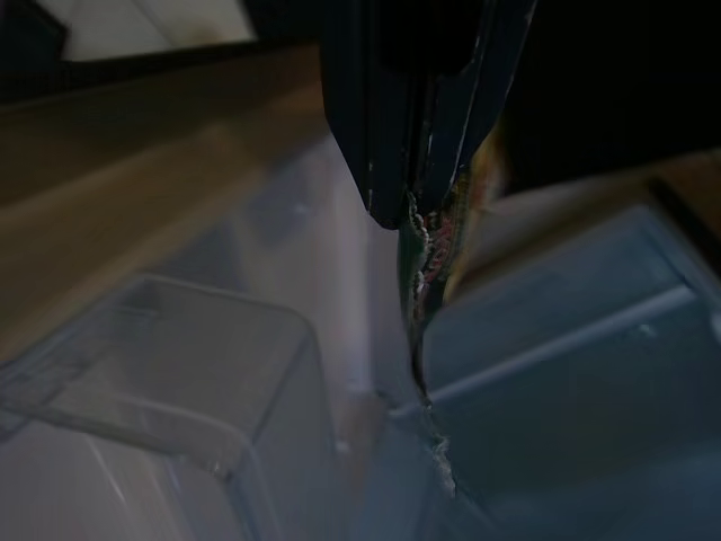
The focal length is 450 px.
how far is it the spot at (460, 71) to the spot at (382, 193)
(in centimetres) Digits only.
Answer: 2.7
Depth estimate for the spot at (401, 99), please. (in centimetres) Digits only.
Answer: 6.8
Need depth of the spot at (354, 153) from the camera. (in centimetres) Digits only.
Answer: 7.8
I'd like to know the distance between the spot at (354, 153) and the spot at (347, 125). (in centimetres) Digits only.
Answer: 0.6
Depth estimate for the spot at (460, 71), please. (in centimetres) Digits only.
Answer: 6.4
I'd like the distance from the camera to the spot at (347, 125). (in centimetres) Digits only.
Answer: 7.4
